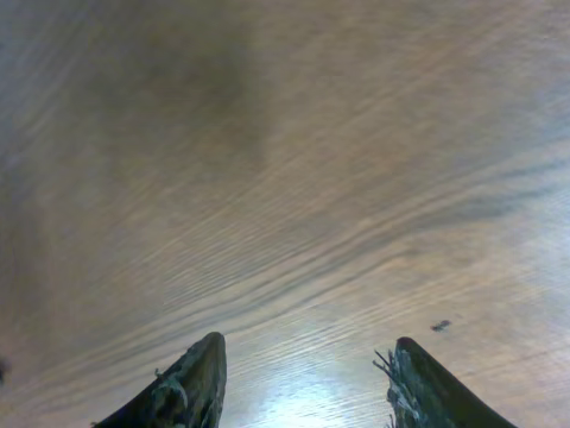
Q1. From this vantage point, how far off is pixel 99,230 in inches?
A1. 10.1 inches

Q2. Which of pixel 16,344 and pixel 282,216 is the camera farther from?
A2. Pixel 16,344

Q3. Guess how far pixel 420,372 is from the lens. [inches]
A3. 2.8 inches

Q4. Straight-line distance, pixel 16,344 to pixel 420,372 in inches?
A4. 14.8 inches

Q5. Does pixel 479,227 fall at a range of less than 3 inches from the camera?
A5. No

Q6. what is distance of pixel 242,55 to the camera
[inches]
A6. 7.2 inches

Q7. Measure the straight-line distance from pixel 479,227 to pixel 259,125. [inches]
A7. 4.5 inches

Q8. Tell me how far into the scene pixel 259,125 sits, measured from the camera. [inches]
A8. 7.5 inches

